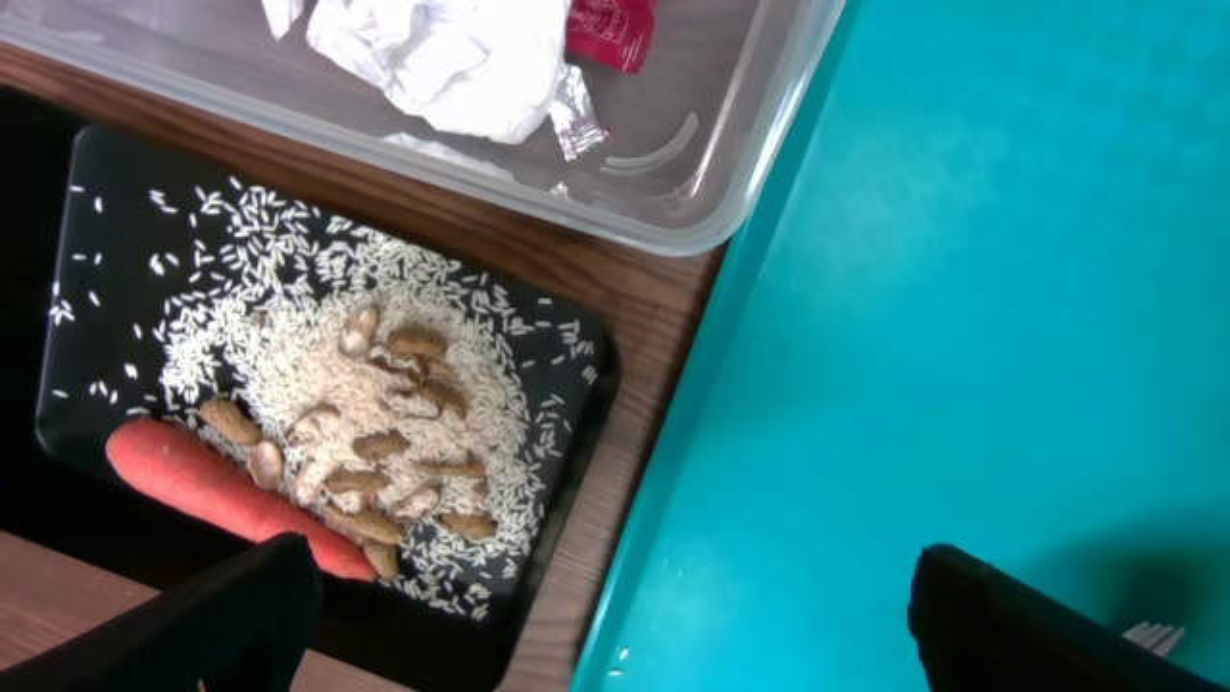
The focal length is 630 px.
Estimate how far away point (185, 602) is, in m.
0.07
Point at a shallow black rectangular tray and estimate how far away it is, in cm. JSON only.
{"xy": [70, 508], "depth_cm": 29.9}
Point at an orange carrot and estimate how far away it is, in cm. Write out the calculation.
Location: (164, 462)
Edges: (110, 436), (364, 555)
Size in the image = √((364 - 110)² + (555 - 436)²) = 280 px
Actual size ≈ 12.5 cm
Depth = focal length × actual size / size in the image = 630 × 12.5 / 280 = 28.1 cm
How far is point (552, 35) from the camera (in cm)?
20.4
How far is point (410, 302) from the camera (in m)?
0.27
